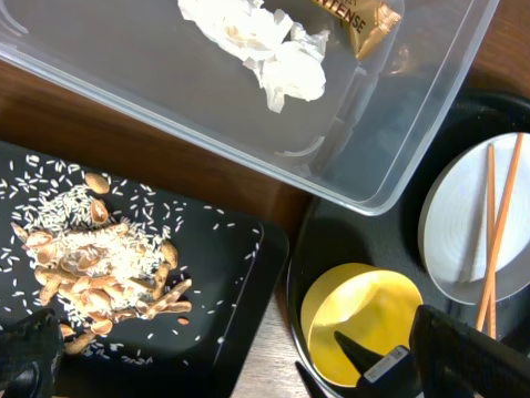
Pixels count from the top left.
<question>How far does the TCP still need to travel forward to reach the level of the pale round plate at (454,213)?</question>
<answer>26.2 centimetres ahead.</answer>
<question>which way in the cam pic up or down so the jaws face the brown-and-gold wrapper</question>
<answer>Up, in the camera frame.</answer>
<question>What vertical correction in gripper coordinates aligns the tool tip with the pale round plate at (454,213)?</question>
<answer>Move 10.7 centimetres down.</answer>
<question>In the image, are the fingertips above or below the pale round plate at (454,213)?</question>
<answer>The fingertips appear below the pale round plate at (454,213) in the image.</answer>
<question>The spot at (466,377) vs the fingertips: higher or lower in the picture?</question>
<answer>The spot at (466,377) is lower in the picture.</answer>
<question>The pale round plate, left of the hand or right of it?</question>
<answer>Right.</answer>
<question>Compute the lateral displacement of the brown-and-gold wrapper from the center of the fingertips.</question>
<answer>About 10.1 centimetres right, I think.</answer>
